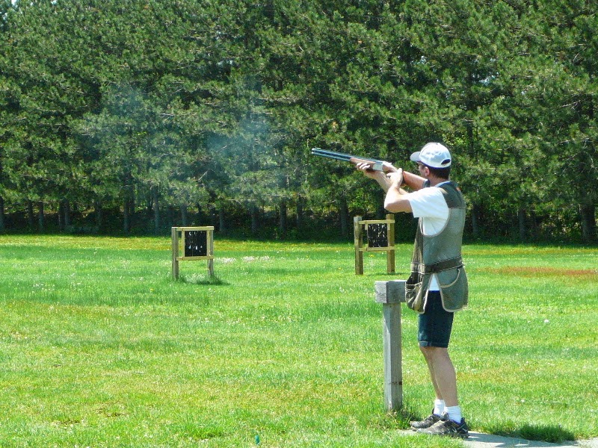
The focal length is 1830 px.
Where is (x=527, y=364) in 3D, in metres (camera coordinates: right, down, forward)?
(2.44, 1.50, 19.61)

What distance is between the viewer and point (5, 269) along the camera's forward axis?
4822 centimetres

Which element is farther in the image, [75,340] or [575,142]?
[575,142]

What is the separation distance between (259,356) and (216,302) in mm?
10811

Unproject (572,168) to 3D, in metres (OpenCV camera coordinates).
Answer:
(10.91, -2.22, 73.19)

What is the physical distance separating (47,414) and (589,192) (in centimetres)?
6101

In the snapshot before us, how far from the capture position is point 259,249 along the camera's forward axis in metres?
78.7

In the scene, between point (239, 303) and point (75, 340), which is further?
point (239, 303)

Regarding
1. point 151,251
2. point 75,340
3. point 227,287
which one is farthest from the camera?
point 151,251

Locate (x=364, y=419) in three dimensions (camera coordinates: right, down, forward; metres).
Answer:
(0.48, 1.44, 13.53)

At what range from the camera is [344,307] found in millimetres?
29844

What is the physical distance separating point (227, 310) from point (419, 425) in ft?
56.3

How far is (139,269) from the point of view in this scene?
48.3m

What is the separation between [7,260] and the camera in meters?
57.6

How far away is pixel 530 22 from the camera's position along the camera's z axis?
77062 mm

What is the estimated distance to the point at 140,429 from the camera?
13172 mm

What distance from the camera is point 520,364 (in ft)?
64.1

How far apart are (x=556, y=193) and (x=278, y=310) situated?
45.9 metres

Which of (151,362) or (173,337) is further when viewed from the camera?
(173,337)

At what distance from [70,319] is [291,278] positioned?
1591 centimetres

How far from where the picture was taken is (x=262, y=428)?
13.2 metres

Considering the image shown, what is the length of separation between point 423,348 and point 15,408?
13.3 ft

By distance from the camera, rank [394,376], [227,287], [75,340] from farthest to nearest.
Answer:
1. [227,287]
2. [75,340]
3. [394,376]
